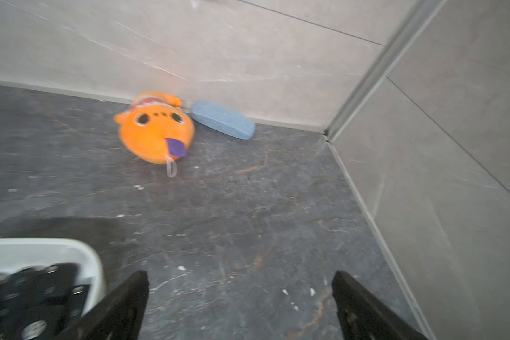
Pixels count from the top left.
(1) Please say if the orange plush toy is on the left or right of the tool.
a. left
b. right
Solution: a
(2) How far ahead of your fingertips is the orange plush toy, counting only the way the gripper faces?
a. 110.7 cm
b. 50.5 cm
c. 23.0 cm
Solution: c
